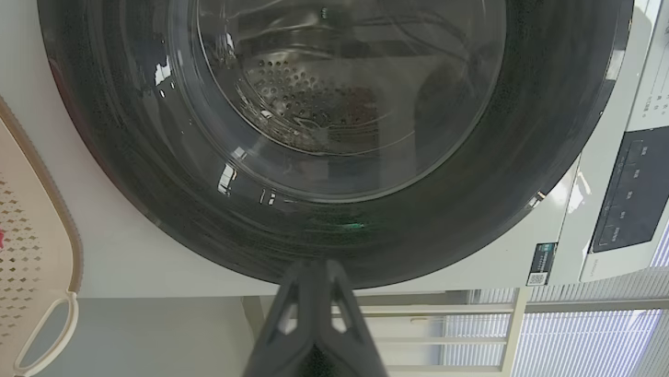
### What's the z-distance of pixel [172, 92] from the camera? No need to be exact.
Roughly 46 cm.

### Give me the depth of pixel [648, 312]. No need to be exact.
Roughly 173 cm.

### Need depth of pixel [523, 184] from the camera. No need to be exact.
Roughly 44 cm.

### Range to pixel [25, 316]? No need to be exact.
Roughly 49 cm.

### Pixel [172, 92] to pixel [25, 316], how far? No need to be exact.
Roughly 32 cm.

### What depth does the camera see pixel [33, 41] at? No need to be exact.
Roughly 44 cm.

